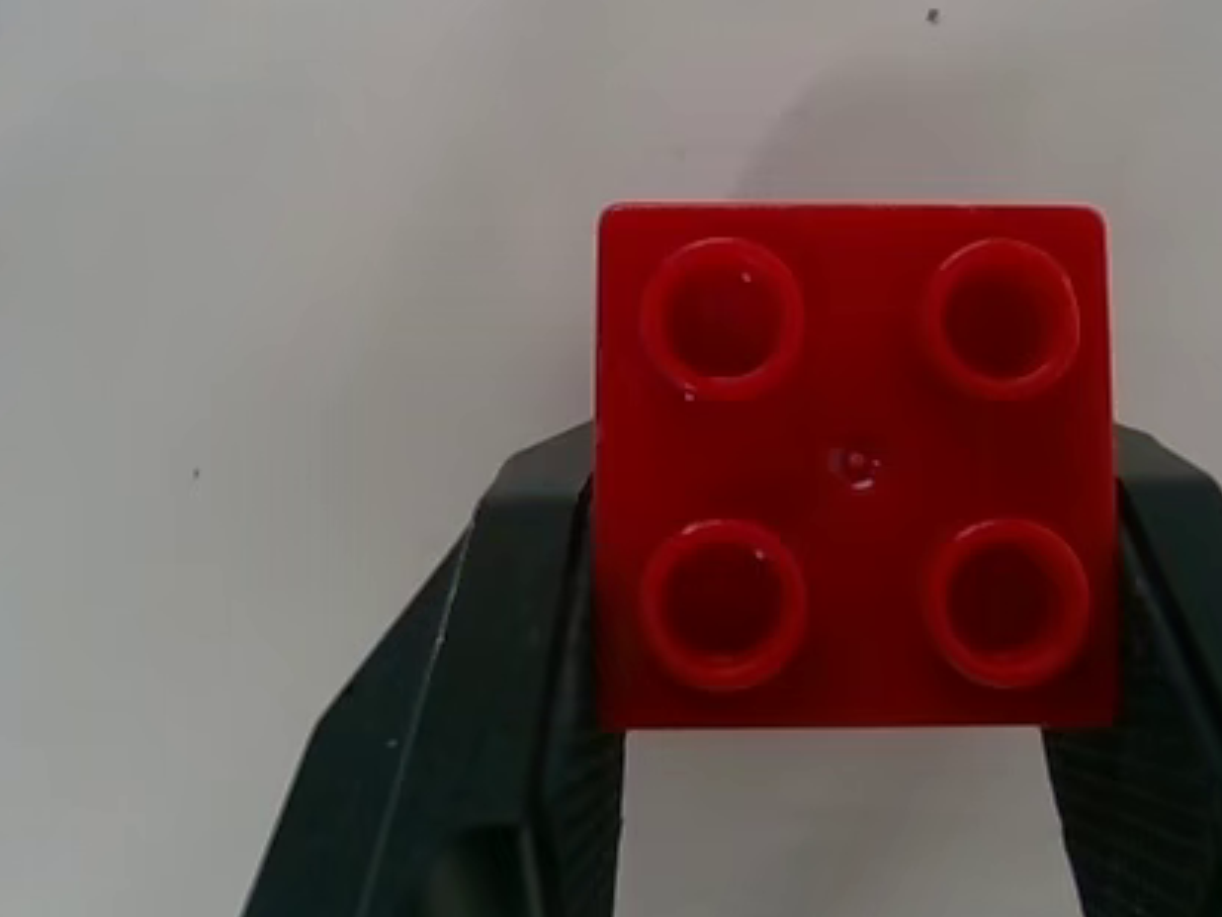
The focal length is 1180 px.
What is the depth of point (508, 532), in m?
0.075
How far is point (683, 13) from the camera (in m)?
0.126
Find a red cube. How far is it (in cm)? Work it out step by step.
Position in the image: (855, 514)
Edge pixels: (853, 207), (856, 726)
Apparent span = √((856 - 853)² + (726 - 207)²) = 519 px
Actual span ≈ 3.2 cm
Distance from the camera = focal length · actual span / apparent span = 1180 · 3.2 / 519 = 7.3 cm
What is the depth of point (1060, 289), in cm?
7.2
